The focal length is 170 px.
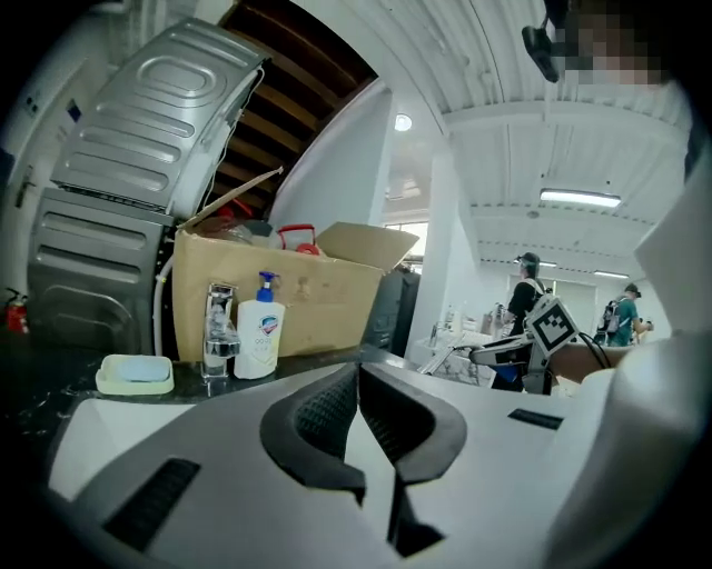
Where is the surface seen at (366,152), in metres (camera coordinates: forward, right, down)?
(0.995, 0.067, -0.909)

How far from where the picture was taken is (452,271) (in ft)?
4.878

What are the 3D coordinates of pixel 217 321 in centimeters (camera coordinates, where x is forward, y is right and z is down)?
(22.5, -22.7, 6.2)

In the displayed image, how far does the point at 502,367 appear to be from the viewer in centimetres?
23.1

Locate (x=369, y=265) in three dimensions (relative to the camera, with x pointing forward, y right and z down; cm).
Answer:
(64.7, 5.0, -7.2)

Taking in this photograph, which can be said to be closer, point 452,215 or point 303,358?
point 303,358

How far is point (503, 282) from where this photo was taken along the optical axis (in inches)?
189.69

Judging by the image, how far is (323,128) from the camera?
1.229 meters

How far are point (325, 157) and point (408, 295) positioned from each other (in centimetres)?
162.4

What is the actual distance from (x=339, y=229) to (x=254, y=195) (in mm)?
1550

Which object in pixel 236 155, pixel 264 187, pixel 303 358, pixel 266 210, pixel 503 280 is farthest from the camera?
pixel 503 280

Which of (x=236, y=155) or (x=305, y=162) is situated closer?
(x=236, y=155)

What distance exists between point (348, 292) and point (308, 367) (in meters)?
0.228

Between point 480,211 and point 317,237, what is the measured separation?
3.242 meters

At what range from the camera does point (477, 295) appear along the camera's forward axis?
532.6 cm

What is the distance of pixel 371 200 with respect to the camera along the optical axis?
0.903 metres

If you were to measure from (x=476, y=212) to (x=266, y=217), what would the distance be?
11.889 feet

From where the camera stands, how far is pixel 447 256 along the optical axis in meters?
1.412

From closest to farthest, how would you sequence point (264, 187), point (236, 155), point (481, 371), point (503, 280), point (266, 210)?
1. point (481, 371)
2. point (236, 155)
3. point (264, 187)
4. point (266, 210)
5. point (503, 280)

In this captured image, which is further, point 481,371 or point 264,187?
point 264,187

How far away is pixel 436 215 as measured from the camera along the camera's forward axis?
1526 mm

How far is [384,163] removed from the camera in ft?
3.036

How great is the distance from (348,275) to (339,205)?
82.2 centimetres
